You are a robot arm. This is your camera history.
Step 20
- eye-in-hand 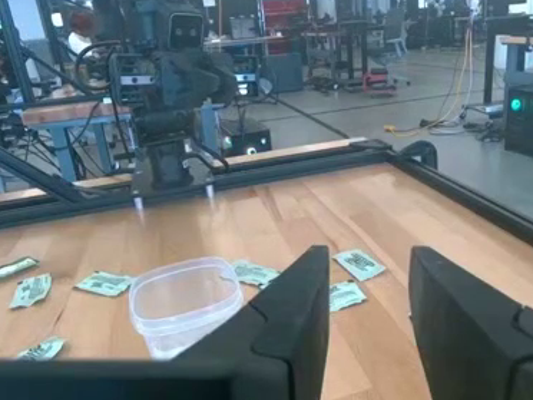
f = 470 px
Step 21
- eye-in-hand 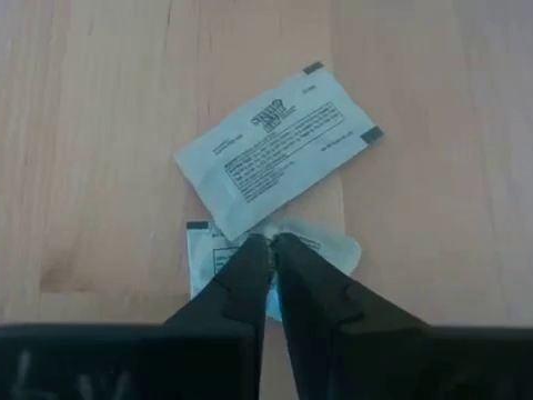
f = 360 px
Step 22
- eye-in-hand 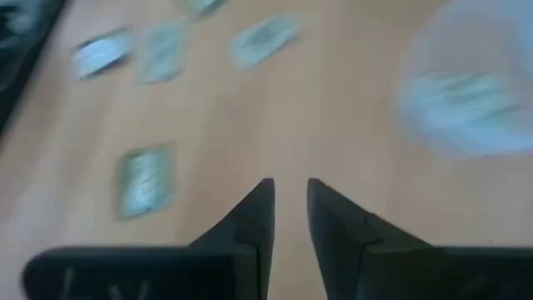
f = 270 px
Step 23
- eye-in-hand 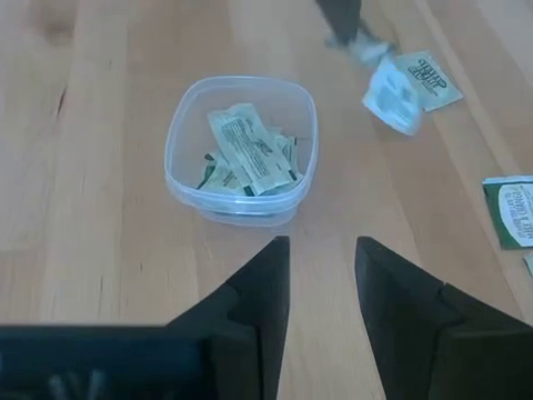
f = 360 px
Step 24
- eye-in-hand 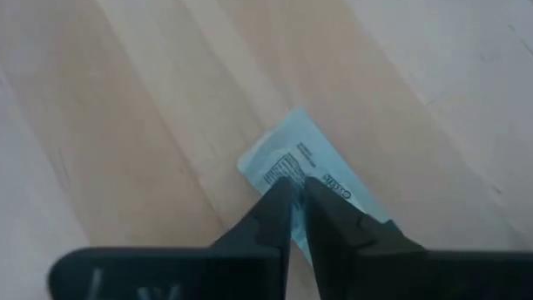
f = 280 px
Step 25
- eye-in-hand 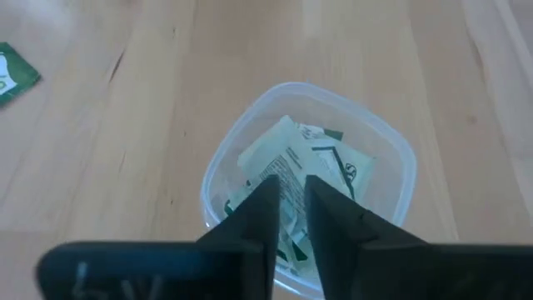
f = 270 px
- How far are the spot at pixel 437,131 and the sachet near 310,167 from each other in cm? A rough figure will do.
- They're about 12 centimetres apart.
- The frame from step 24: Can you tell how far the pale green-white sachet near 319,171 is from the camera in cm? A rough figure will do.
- Looks like 10 centimetres.
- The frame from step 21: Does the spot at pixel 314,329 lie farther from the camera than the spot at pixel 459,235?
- no
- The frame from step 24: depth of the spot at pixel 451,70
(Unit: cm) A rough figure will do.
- Its depth is about 11 centimetres.
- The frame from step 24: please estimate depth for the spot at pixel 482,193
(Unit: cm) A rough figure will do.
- Its depth is about 10 centimetres.
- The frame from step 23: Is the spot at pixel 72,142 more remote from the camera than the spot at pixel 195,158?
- yes
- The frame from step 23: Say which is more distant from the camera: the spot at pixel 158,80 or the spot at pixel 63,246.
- The spot at pixel 158,80 is deeper.
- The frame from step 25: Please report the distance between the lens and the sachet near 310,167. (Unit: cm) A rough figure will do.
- Close to 13 centimetres.
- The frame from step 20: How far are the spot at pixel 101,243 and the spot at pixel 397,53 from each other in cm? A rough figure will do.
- Just about 420 centimetres.
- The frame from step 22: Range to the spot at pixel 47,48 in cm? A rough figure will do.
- It's about 27 centimetres away.
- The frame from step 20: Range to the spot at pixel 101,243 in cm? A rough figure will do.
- About 63 centimetres.
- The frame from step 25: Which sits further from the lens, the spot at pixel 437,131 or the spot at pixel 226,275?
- The spot at pixel 437,131 lies farther out.
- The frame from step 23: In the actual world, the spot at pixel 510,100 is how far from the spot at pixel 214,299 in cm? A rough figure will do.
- Looks like 31 centimetres.
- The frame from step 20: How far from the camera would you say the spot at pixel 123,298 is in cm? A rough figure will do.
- Around 48 centimetres.
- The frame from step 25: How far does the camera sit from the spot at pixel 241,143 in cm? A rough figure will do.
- It's roughly 18 centimetres from the lens.
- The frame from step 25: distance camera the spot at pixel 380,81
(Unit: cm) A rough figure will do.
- The camera is 21 centimetres from the spot at pixel 380,81.
